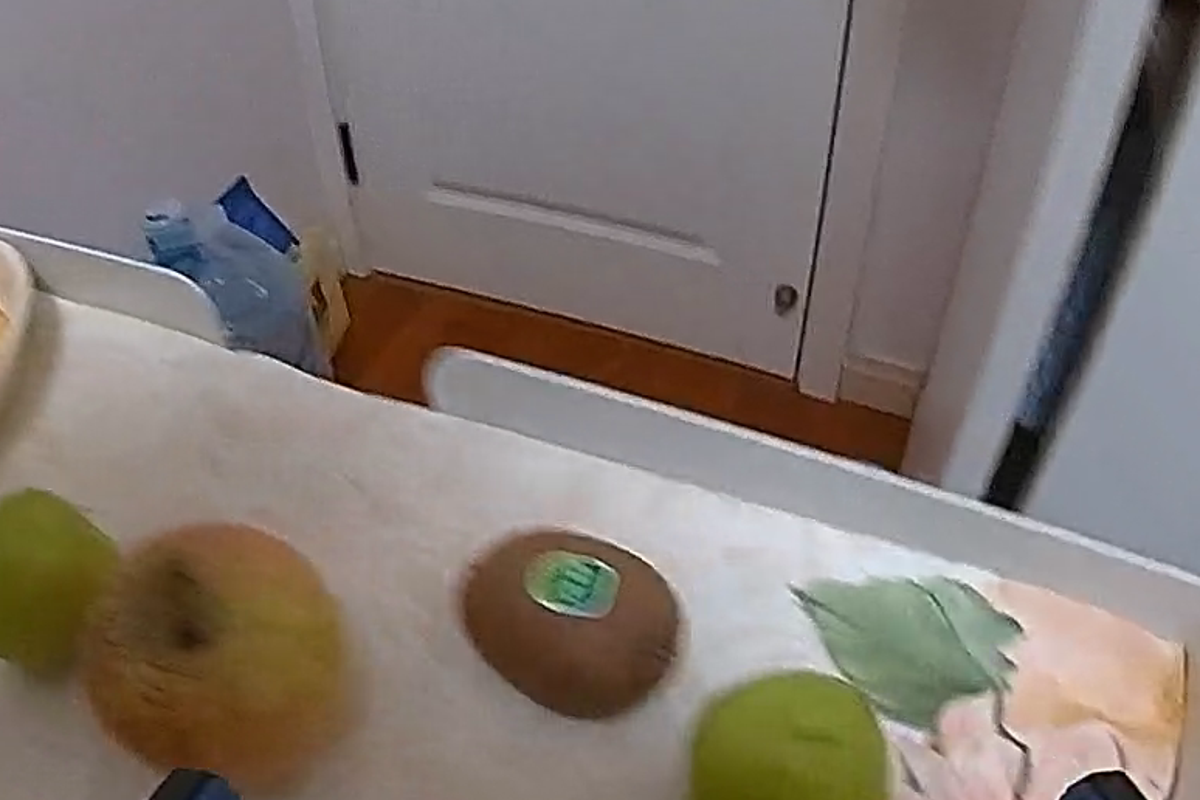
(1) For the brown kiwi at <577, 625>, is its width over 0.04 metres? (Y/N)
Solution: Y.
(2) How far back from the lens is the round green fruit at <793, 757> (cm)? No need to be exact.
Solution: Around 21 centimetres.
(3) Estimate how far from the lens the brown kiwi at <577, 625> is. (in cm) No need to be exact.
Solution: Around 24 centimetres.
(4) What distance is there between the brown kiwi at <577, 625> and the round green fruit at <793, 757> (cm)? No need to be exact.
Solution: Around 7 centimetres.
